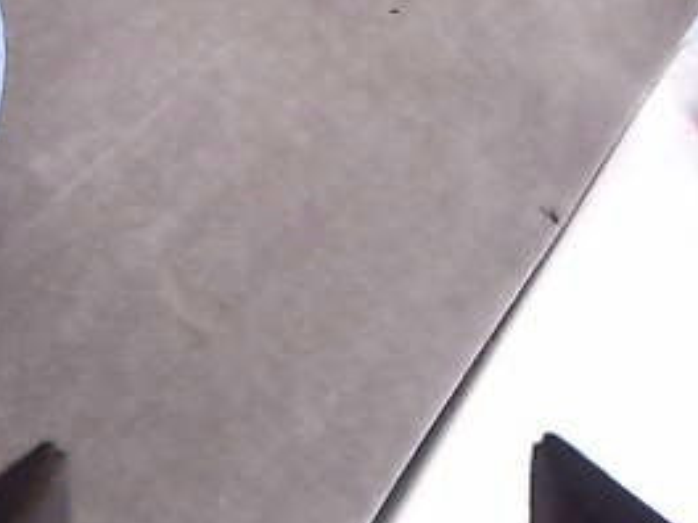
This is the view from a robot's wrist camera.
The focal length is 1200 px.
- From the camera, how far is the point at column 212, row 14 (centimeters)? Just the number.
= 44.9
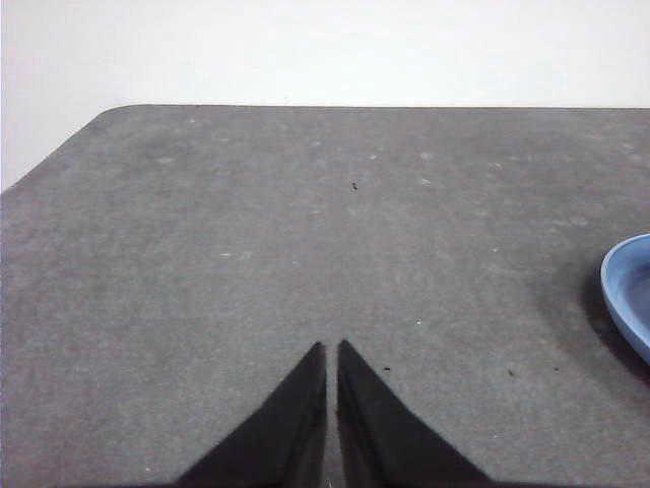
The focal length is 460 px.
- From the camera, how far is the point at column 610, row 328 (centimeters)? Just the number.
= 30.6
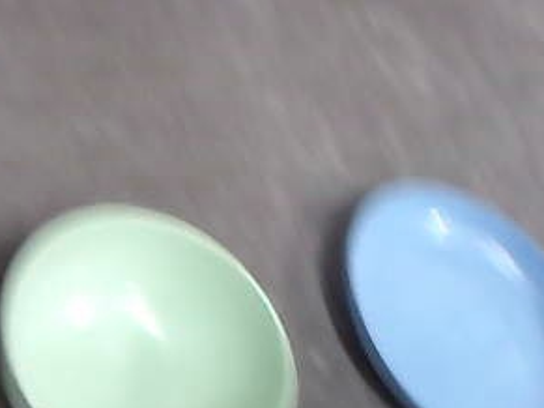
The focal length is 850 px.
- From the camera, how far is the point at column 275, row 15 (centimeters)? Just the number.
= 66.3
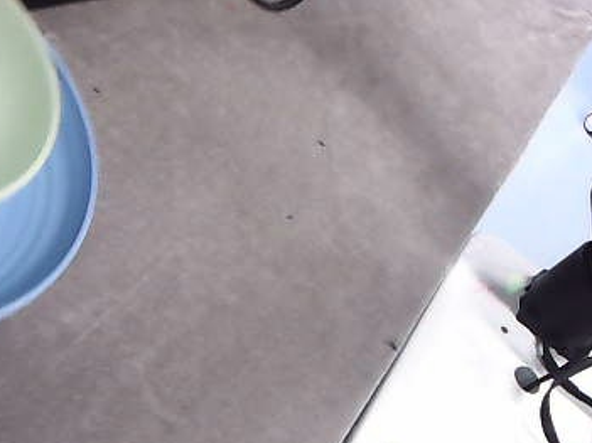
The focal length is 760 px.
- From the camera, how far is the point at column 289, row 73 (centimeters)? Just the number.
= 59.3
